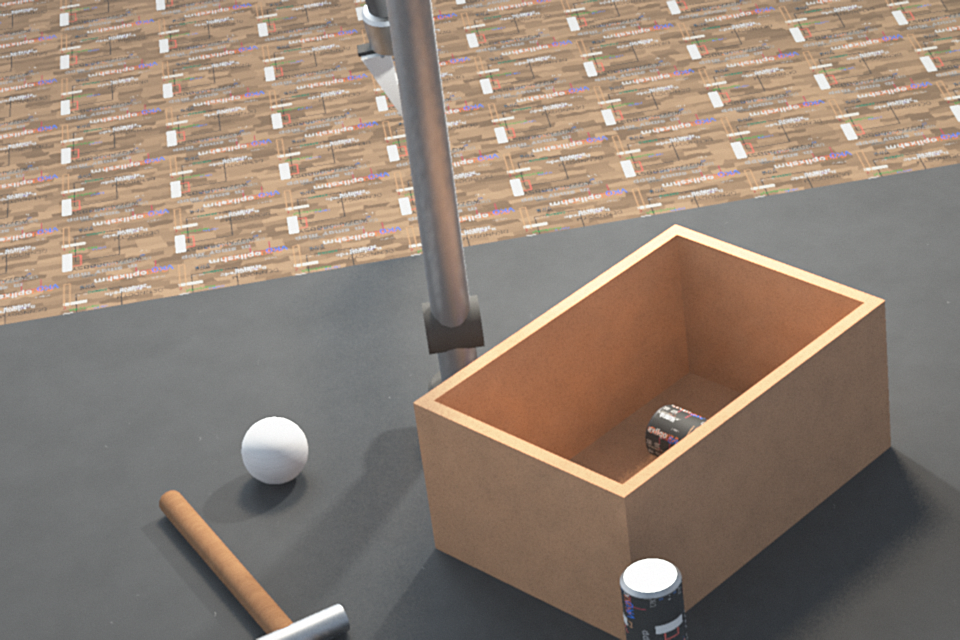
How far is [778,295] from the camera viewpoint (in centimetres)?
269.5

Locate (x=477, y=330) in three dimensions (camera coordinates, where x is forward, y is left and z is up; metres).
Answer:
(2.767, 0.003, -0.011)

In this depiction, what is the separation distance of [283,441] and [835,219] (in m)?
0.725

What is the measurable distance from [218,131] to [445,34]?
0.528 meters

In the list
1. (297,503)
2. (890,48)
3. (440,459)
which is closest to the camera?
(440,459)

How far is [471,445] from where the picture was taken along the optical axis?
8.280ft

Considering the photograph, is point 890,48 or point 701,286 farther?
point 890,48

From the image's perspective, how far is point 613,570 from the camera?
245.9 centimetres

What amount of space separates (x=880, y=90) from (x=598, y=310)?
2.430 meters

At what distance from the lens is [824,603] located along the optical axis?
251.0 centimetres

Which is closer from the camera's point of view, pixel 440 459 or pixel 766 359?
pixel 440 459

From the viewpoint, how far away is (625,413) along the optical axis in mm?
2788

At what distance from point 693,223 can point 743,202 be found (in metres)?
0.069

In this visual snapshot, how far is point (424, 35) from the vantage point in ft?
8.198

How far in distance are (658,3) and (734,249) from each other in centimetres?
275.8

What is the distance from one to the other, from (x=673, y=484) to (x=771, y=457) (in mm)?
145

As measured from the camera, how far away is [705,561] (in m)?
2.522

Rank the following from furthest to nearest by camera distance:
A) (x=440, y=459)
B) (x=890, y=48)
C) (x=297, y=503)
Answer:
1. (x=890, y=48)
2. (x=297, y=503)
3. (x=440, y=459)

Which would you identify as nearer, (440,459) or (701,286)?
(440,459)

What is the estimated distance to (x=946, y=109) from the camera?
493.0 cm

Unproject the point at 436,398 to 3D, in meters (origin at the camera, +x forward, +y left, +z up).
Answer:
(2.560, 0.041, -0.073)

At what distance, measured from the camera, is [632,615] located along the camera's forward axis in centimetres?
235.7

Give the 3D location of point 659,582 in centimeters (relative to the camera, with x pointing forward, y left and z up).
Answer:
(234.8, -15.3, -22.4)
